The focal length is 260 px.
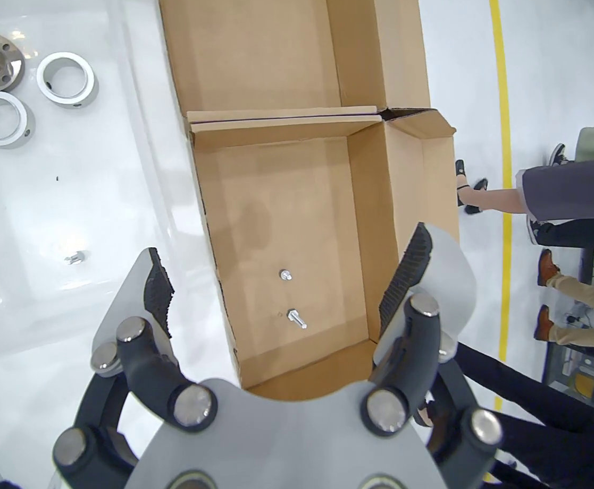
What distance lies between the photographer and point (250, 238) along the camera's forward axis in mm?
314

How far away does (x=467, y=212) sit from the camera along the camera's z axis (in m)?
1.502

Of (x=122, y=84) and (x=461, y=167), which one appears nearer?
(x=122, y=84)

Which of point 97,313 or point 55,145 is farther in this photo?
point 97,313

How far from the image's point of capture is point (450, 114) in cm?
135.5

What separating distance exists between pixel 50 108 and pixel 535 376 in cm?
323.6

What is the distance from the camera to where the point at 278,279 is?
336 millimetres

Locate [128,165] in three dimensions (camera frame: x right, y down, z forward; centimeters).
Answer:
(-17.5, -8.1, 25.5)

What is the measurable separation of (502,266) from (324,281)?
1.906 m

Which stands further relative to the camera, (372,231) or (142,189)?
(372,231)

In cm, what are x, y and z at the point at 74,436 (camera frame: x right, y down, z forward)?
(-5.6, 4.8, 6.1)

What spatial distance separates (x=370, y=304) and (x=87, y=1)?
485mm

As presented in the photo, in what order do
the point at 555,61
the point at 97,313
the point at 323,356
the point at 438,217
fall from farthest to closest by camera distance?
the point at 555,61 > the point at 438,217 > the point at 323,356 > the point at 97,313

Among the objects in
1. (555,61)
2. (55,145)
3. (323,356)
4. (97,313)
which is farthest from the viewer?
(555,61)

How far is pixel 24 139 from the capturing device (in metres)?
0.218

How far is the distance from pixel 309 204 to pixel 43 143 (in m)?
0.282

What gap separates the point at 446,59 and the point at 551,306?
212.9cm

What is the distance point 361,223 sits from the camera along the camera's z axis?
36.2 centimetres

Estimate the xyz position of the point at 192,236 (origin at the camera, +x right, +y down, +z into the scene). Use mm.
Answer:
(-121, -9, 289)

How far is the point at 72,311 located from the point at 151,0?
33.6 cm

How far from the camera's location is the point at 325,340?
1.227ft

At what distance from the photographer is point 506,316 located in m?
1.807

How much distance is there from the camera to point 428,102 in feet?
1.549
